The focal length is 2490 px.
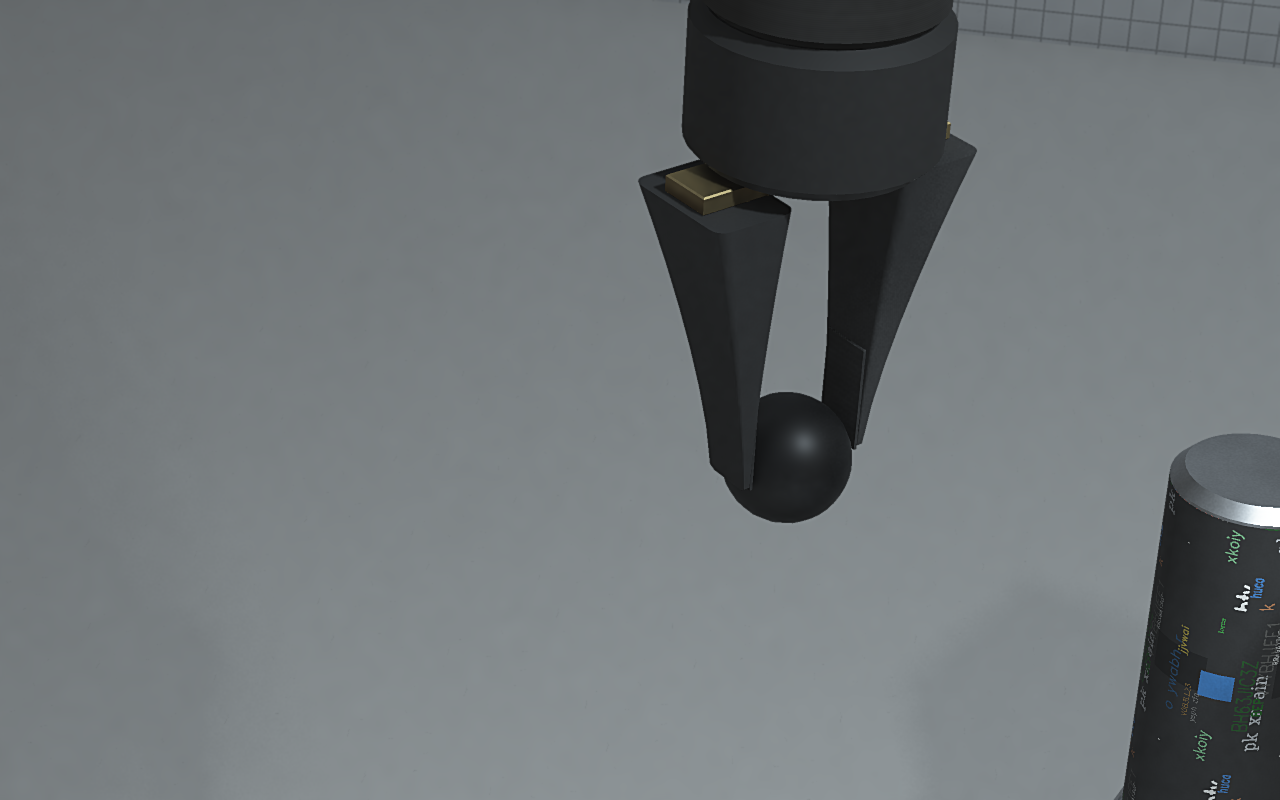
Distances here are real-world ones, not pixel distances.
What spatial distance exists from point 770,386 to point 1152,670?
86.44 inches

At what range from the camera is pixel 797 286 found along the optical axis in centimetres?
322.0

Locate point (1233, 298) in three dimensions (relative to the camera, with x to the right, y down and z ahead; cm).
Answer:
(76.6, -13.1, 322.0)

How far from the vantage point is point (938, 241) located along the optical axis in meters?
3.352

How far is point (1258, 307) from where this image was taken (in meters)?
3.199

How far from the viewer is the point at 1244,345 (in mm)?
3104

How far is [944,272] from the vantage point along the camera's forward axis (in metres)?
3.268

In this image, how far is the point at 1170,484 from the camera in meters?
0.762

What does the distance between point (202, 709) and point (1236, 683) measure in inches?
68.38

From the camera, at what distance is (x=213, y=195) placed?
134.90 inches

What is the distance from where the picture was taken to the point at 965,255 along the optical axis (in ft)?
10.876

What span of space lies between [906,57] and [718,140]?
2.36 inches

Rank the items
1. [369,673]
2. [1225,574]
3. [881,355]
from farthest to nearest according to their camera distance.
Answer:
1. [369,673]
2. [881,355]
3. [1225,574]

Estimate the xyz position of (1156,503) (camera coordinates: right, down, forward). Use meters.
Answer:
(0.572, 0.115, 2.762)

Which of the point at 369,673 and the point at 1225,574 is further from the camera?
the point at 369,673

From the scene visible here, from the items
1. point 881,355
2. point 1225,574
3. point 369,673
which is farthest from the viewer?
point 369,673

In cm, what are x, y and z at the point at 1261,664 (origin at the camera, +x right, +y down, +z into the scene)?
(19.0, 8.1, 76.2)

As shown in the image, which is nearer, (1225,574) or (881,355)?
(1225,574)

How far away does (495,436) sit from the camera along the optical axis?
9.377 feet

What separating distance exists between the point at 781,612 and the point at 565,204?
1031mm

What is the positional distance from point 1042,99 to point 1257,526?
10.309 feet

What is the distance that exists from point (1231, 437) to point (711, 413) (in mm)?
162
